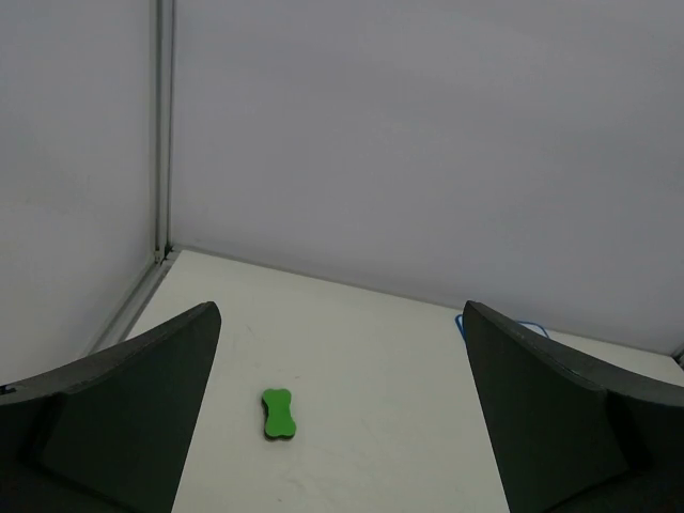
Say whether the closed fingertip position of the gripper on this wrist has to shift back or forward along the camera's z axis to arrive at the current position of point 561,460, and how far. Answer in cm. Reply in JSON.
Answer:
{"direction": "back", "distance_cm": 6.6}

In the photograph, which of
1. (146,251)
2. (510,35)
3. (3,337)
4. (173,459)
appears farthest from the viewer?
(146,251)

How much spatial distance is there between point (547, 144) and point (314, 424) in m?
0.585

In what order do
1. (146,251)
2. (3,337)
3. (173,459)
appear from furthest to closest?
(146,251) → (3,337) → (173,459)

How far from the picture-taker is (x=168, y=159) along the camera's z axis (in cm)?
73.7

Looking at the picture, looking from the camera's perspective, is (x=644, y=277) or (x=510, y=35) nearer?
(x=510, y=35)

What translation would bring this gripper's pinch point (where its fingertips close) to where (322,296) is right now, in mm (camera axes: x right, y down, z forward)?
(-41, 47, 658)

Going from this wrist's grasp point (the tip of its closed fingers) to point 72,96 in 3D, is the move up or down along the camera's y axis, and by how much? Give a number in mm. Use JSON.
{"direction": "up", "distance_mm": 202}

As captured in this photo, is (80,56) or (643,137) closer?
(80,56)

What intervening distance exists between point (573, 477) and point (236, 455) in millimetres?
508

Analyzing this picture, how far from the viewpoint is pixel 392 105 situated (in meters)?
0.678

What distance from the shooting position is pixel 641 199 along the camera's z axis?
2.466ft

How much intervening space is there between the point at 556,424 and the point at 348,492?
0.492 meters

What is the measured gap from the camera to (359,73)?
2.143 ft

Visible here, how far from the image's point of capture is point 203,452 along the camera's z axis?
50.6cm

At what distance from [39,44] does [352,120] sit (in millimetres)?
426

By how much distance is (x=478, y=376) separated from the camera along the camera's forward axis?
0.446ft

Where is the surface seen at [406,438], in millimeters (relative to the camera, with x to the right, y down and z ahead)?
(88, 248, 591)

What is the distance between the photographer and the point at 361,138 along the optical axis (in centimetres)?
70.9

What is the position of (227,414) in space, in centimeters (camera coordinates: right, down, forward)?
(-15.6, 20.1, 55.6)

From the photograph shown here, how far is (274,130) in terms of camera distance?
70.9cm

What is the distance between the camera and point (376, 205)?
77.6 centimetres

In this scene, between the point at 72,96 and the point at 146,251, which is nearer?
the point at 72,96

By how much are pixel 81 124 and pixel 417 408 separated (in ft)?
1.941

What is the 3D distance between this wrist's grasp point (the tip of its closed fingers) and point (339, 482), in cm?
44.6

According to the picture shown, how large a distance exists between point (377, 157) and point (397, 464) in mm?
482

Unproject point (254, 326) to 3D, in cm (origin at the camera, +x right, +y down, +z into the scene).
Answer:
(-15.0, 10.6, 70.2)
